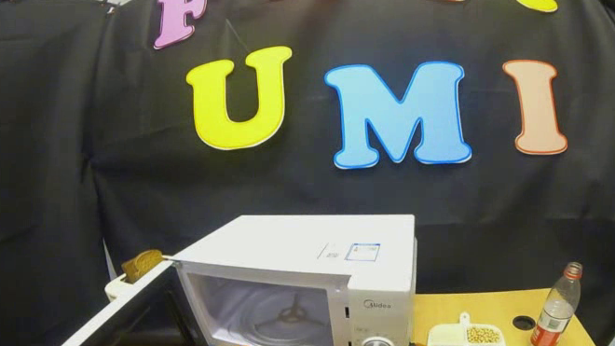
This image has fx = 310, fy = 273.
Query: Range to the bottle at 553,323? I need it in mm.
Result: About 292 millimeters.
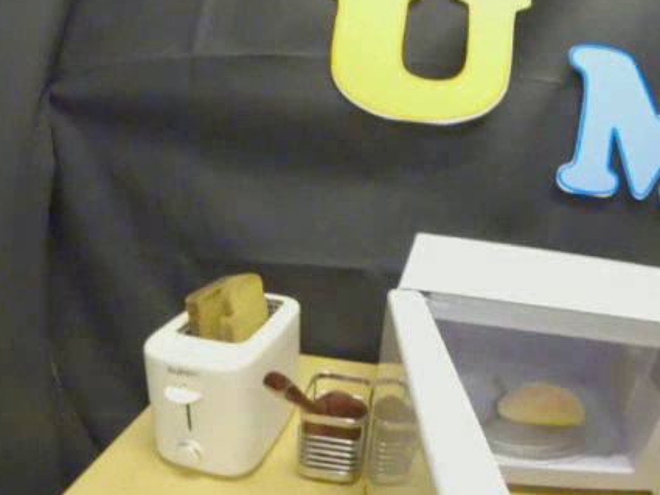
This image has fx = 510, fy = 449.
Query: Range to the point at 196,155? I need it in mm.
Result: About 816 millimeters.
